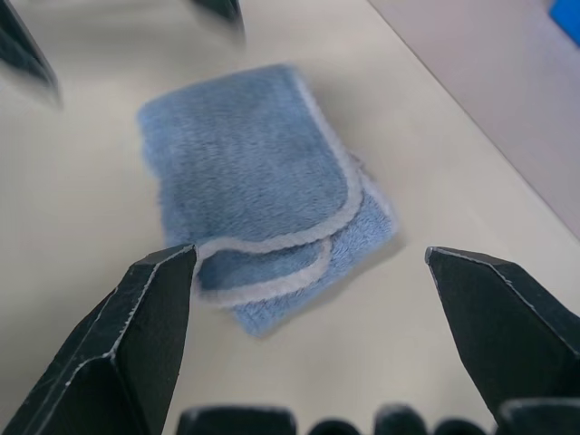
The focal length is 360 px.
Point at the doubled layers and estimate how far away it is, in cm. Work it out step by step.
Pixel: (271, 194)
Endpoints: (179, 89), (323, 291)
Size in the image = sqrt((323 - 179)**2 + (291 - 89)**2) = 248 px
Real size ~ 17.6 cm
Depth = focal length * real size / size in the image = 360 * 17.6 / 248 = 25.5 cm
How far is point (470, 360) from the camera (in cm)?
8.2
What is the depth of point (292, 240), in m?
0.230
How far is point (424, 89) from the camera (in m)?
0.305
